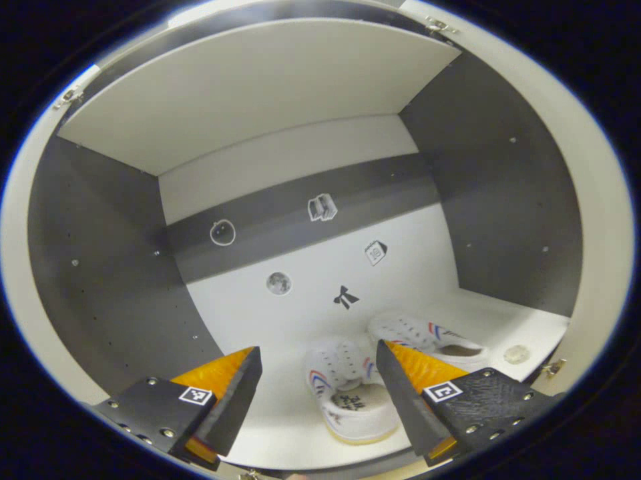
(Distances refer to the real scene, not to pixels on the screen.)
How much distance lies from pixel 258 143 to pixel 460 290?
1.755ft

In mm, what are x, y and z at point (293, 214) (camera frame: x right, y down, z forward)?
(-45, -49, 350)

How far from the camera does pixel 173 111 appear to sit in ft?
0.565

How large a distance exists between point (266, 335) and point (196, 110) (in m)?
0.433

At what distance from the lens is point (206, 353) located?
28.5 centimetres

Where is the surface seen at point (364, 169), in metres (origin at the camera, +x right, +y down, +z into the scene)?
(0.078, -0.142, 0.355)

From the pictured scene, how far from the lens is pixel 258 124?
0.296 m

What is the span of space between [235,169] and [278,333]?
13.65 inches

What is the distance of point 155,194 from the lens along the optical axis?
30.2 cm

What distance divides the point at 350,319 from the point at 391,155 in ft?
1.169

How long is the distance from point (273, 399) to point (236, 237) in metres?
0.311

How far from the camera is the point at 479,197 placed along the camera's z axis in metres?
0.275

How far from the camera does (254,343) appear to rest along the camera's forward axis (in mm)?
352

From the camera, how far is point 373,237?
14.21 inches

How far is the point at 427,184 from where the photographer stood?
14.34 inches

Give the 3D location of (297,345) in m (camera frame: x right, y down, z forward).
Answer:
(-0.043, 0.226, 0.358)

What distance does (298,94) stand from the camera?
239 millimetres

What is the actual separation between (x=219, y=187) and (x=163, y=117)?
18.5cm
